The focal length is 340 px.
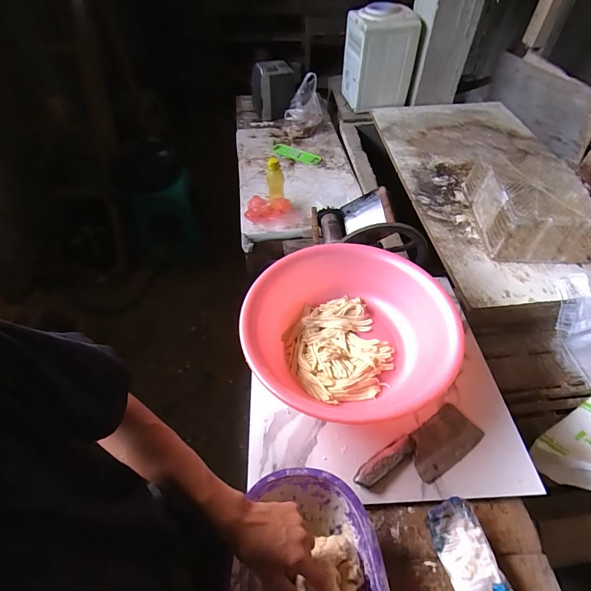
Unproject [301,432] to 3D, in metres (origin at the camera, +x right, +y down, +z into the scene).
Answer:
(0.011, 0.254, 0.629)

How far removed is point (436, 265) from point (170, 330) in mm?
1302

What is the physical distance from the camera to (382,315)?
77.7cm

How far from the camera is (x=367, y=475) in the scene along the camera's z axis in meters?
0.565

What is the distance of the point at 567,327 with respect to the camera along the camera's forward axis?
3.718 ft

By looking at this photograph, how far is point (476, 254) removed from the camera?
1249mm

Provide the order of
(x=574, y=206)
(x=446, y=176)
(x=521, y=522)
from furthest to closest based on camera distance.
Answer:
(x=446, y=176) > (x=574, y=206) > (x=521, y=522)

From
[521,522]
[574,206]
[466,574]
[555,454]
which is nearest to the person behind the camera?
[466,574]

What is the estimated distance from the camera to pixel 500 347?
1187 mm

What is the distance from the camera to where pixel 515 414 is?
3.491ft

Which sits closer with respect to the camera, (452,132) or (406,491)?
(406,491)

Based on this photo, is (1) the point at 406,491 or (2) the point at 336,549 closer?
(2) the point at 336,549

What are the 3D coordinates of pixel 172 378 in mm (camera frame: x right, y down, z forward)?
(-593, 403, 1639)

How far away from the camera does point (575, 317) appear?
3.661ft

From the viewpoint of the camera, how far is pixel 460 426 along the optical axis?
0.627 meters

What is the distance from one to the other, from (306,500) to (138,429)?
0.296m

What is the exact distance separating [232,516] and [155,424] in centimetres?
15.0

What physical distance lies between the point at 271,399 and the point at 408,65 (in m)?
1.925

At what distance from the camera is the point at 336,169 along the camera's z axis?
1.712m

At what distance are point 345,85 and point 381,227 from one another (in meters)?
1.766

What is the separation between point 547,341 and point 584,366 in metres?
0.128

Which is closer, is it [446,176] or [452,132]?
[446,176]

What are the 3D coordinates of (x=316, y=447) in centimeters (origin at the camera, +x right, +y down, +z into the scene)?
(3.8, 27.5, 61.3)
